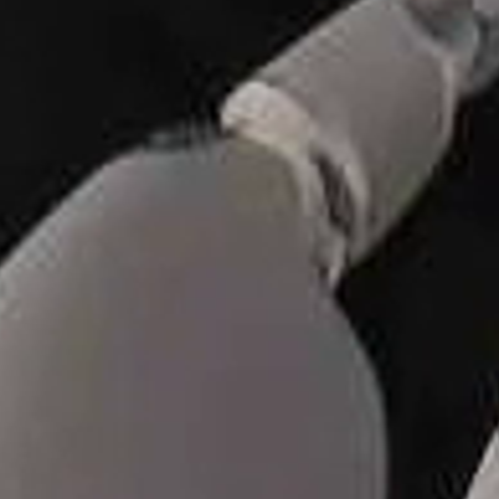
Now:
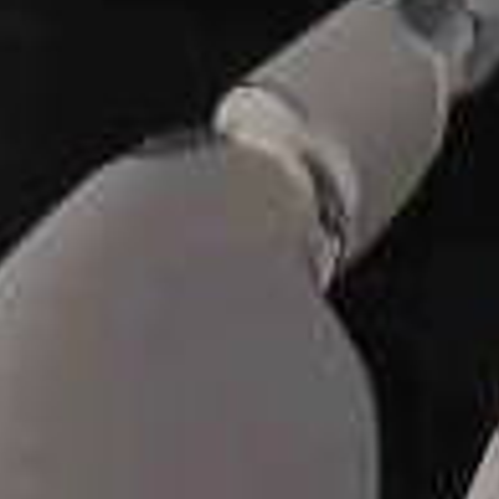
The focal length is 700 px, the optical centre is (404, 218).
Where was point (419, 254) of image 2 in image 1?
[409, 208]
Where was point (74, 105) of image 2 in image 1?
[76, 44]
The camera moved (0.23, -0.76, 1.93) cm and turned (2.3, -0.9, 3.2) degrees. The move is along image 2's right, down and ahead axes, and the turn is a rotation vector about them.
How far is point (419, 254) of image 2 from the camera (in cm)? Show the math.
In image 1: (409, 208)
Lens distortion: too large to triangulate
Depth by eye ≈ 65.2 cm
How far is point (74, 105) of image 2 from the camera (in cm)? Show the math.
In image 1: (76, 44)
Lens distortion: too large to triangulate
Depth by eye ≈ 87.1 cm
